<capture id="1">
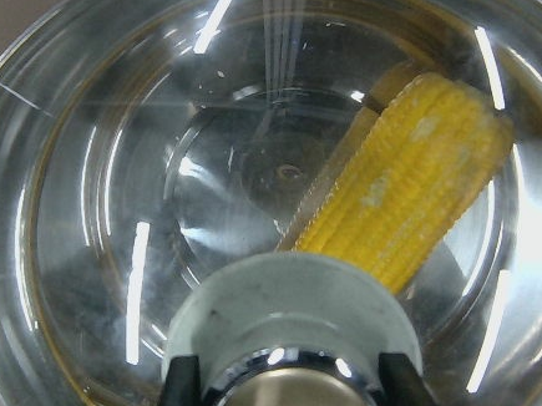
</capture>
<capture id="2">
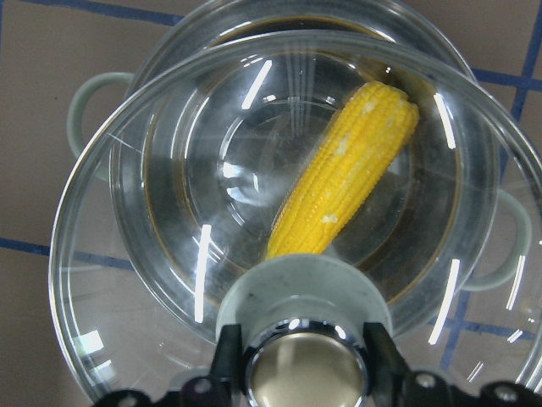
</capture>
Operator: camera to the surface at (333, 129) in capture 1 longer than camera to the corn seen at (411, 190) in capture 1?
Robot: yes
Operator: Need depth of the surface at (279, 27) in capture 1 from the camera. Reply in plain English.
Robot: The camera is 9.3 inches from the surface at (279, 27) in capture 1.
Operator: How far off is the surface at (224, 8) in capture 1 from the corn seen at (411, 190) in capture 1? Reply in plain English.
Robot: My estimate is 4.0 inches.
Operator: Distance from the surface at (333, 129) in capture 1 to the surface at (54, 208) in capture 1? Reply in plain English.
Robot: Close to 5.4 inches.
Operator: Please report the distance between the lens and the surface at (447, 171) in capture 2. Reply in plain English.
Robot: Its depth is about 10.6 inches.
